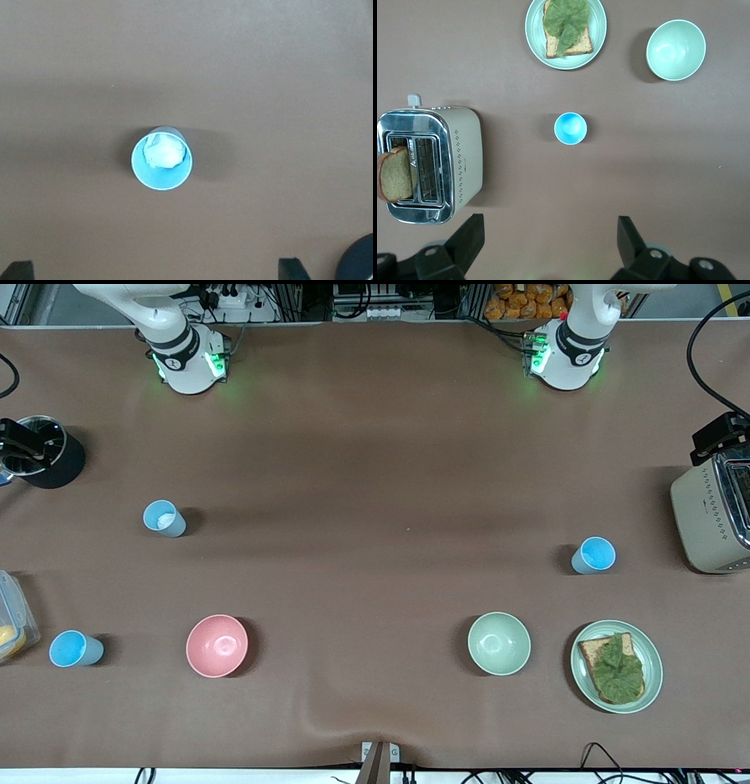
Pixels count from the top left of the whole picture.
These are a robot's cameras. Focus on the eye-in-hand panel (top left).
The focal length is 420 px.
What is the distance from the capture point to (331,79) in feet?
1.866

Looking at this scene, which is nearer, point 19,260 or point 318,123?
point 318,123

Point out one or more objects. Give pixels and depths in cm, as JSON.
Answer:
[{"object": "pale blue cup", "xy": [161, 159], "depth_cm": 58.2}]

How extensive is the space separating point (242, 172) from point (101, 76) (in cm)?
24.4

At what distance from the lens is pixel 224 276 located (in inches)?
25.52

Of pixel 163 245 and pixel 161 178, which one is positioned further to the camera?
pixel 163 245

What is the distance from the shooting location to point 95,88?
22.83 inches

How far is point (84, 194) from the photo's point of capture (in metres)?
0.620

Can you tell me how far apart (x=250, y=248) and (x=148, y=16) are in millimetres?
372

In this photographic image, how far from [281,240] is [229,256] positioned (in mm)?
83

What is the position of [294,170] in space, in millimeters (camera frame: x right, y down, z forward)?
(156, 44, 603)

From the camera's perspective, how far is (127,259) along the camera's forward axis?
0.645 m

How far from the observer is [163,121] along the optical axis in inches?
23.23

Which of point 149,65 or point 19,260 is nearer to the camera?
point 149,65

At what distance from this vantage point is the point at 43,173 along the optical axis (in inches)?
24.14

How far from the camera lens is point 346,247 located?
63.2 centimetres

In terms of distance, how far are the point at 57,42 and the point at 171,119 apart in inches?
7.54

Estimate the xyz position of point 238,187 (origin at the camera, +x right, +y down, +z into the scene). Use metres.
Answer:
(0.076, 0.069, 0.612)
